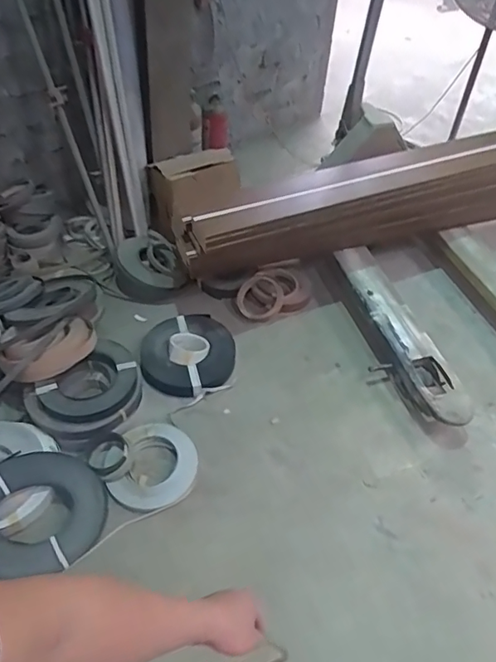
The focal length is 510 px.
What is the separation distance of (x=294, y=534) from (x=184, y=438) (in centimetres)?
46.2

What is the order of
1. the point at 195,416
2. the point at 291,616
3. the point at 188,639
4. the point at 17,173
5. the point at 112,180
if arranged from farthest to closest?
the point at 17,173, the point at 112,180, the point at 195,416, the point at 291,616, the point at 188,639

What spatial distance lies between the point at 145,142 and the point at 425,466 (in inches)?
73.99

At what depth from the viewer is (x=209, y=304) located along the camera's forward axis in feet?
7.140

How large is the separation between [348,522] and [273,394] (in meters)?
0.504

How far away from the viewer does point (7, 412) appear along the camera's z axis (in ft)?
5.755

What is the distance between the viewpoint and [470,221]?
2.414 metres

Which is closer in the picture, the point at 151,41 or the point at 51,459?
the point at 51,459

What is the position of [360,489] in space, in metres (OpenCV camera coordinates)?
(0.355, 0.499, 1.596)

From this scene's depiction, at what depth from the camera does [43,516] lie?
1467 millimetres

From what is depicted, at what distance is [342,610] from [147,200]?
6.539 ft

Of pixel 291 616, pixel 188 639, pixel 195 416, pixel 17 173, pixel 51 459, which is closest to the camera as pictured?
pixel 188 639

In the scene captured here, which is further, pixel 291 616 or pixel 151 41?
pixel 151 41

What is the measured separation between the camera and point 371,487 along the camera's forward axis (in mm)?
1599

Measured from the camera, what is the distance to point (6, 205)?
2.381 meters

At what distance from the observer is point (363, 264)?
7.524ft

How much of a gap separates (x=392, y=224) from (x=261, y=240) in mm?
679

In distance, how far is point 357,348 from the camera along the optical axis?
1.943 m

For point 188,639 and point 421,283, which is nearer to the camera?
point 188,639

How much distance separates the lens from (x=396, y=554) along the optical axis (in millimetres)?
1485

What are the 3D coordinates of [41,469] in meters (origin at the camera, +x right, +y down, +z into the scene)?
(-0.618, 0.413, 1.511)

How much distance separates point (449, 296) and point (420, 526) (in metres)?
1.093

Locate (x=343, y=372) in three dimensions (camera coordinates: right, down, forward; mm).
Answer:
(356, 153, 1881)
